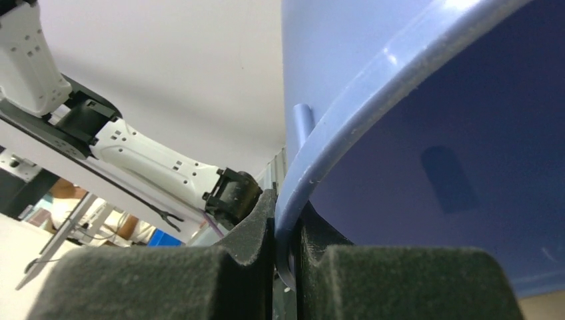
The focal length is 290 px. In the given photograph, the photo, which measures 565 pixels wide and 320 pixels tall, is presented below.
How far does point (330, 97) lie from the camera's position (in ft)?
0.298

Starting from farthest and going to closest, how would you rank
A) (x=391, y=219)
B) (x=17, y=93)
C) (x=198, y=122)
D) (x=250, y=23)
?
1. (x=198, y=122)
2. (x=250, y=23)
3. (x=17, y=93)
4. (x=391, y=219)

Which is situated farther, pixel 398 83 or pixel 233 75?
pixel 233 75

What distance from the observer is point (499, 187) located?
0.634 feet

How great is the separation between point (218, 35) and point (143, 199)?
2.107 feet

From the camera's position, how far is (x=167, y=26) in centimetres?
61.8

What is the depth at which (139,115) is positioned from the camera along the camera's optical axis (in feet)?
2.333

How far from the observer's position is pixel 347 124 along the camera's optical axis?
6.9cm

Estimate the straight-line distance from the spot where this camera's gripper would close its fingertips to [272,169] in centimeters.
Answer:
60.3

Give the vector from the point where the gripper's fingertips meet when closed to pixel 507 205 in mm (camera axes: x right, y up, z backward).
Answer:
(154, -13, -47)

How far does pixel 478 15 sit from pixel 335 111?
34 mm

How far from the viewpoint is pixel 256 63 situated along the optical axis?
2.197ft

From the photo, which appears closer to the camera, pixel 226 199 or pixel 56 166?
pixel 226 199

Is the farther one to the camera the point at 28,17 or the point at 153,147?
the point at 153,147

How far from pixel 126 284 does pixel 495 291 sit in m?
0.042

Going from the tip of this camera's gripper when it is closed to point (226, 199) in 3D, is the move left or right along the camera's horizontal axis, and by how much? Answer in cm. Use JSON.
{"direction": "left", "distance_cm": 9.4}

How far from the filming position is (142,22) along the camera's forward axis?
611 millimetres

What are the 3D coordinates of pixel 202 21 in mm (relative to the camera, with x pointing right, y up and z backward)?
(-184, 308, -619)

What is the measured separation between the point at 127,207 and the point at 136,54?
592 millimetres

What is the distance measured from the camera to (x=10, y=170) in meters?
0.892

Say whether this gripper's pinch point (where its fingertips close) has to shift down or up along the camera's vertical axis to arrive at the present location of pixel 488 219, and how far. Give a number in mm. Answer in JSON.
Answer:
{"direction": "down", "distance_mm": 23}

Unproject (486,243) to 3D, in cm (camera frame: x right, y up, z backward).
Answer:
(14.2, -5.7, -20.3)

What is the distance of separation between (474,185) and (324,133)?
0.166 meters

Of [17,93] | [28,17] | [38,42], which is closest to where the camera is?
[28,17]

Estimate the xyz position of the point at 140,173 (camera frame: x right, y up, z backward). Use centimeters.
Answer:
(-22.8, -1.4, -44.4)

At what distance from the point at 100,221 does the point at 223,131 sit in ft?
2.621

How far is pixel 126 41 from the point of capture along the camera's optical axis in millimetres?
628
